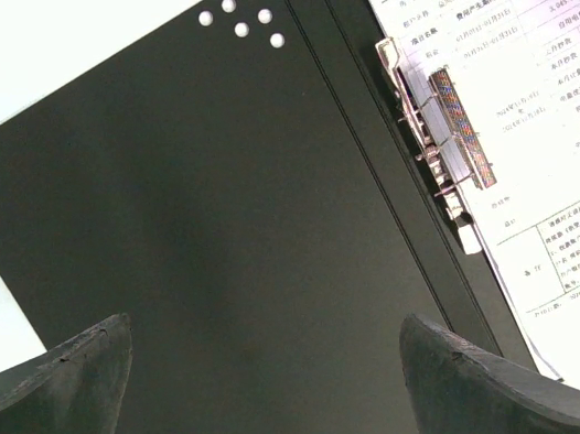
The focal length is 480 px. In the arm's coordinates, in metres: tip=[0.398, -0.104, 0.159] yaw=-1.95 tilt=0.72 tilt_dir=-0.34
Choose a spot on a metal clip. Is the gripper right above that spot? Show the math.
Metal clip: pixel (433, 149)
Where the gripper would land: (274, 260)
Error right in the picture ≈ 0.093 m
Error up in the picture ≈ 0.066 m
Picture right, in the arm's axes = (cos(yaw), sin(yaw)) = (cos(-1.95), sin(-1.95)) = (-0.370, -0.929)
Picture up, in the arm's axes = (-sin(yaw), cos(yaw)) = (0.929, -0.370)
Move = error right × picture right + error up × picture up = 0.093 × (-0.370, -0.929) + 0.066 × (0.929, -0.370) = (0.027, -0.111) m
Target = tip + move = (0.398, -0.104) + (0.027, -0.111) = (0.425, -0.215) m
Length of the move = √(0.027² + (-0.111)²) = 0.114 m
Lined up (within 0.02 m)? 0.114 ≥ 0.02, so no
